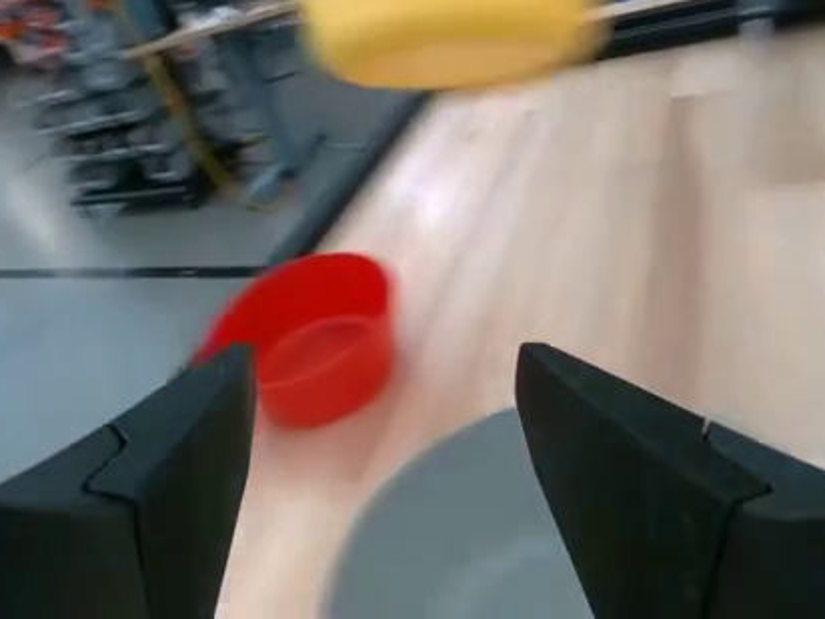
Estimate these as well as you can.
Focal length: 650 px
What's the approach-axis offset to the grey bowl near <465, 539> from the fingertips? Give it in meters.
0.098m.
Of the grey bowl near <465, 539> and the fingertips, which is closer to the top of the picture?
The fingertips.
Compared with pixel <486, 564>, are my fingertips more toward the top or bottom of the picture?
Top.
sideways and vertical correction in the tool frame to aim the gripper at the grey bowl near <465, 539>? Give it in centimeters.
4.0cm to the right and 12.6cm down.
